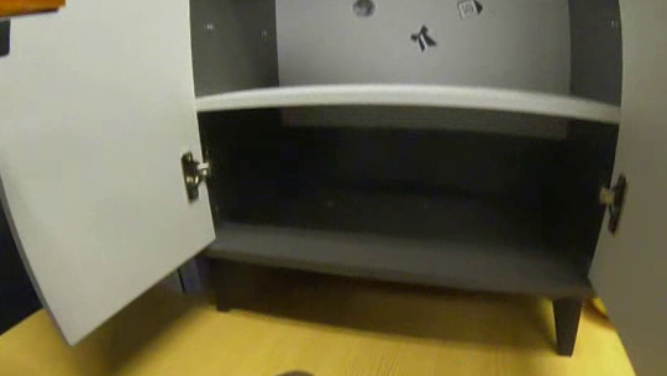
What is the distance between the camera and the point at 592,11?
384 mm

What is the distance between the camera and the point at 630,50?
257 mm

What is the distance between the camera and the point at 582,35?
443 mm

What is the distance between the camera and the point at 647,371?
181 mm

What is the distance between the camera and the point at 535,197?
592 mm

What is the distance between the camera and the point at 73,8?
255 mm

